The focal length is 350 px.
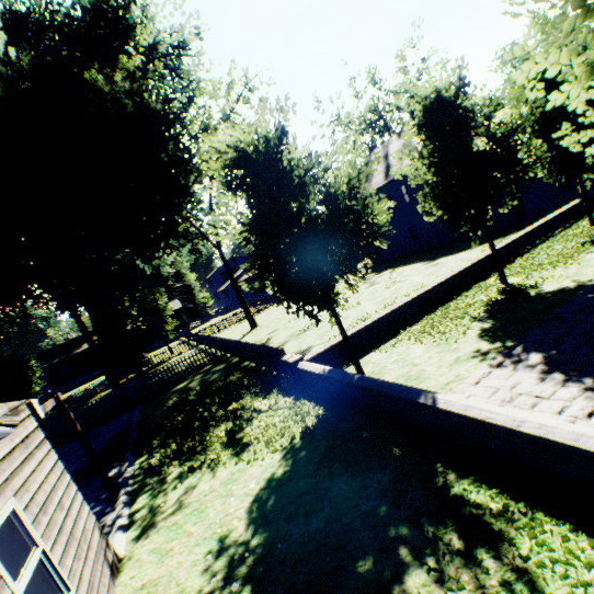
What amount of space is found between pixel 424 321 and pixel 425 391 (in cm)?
673

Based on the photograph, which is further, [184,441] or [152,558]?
[184,441]

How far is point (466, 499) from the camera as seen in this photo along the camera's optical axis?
14.7ft

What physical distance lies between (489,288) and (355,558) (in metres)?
11.2

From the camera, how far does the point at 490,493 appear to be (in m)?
4.47

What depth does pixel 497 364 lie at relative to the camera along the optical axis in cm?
755

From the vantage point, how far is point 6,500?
4463mm

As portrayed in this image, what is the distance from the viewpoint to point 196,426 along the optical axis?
1189 centimetres

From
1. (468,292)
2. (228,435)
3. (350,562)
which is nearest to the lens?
(350,562)

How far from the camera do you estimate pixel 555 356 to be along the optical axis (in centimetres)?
686

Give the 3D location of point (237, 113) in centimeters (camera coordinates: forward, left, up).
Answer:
(2852, 457, 1427)

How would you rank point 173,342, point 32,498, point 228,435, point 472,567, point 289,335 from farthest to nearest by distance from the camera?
point 173,342
point 289,335
point 228,435
point 32,498
point 472,567

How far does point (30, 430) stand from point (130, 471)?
5.66 m

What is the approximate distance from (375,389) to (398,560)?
3.40 meters

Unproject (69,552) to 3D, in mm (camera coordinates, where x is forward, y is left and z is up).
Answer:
(5173, 3373, -3818)

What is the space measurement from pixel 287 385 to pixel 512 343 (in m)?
7.09

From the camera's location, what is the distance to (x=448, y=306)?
42.5 ft

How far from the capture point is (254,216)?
847 centimetres

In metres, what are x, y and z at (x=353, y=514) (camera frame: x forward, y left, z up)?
(5.19, -0.88, -3.36)

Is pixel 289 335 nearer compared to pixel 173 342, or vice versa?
pixel 289 335

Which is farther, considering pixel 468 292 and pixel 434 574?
pixel 468 292

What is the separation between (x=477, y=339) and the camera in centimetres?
924

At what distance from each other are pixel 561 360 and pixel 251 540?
6695 mm
